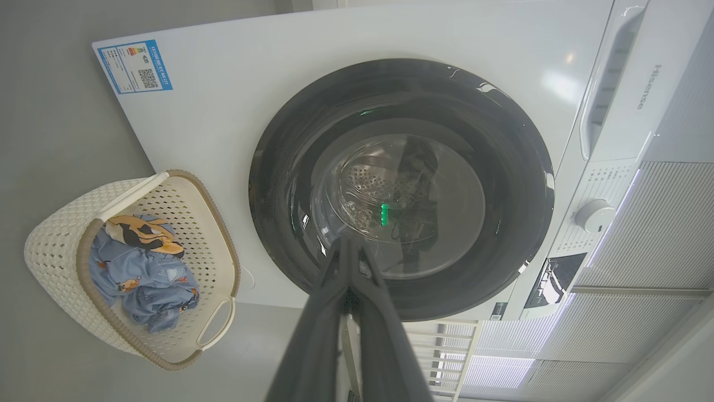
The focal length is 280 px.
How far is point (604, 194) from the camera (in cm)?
41.9
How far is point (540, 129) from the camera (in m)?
0.370
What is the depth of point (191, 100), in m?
0.401
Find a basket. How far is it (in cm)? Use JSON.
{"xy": [169, 196], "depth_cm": 47.1}
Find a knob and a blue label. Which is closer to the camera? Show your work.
Knob: at (596, 214), depth ≈ 42.4 cm
Blue label: at (132, 60), depth ≈ 37.9 cm
Depths: 37.9 < 42.4
Closer: blue label
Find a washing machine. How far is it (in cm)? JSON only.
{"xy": [432, 127], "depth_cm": 38.2}
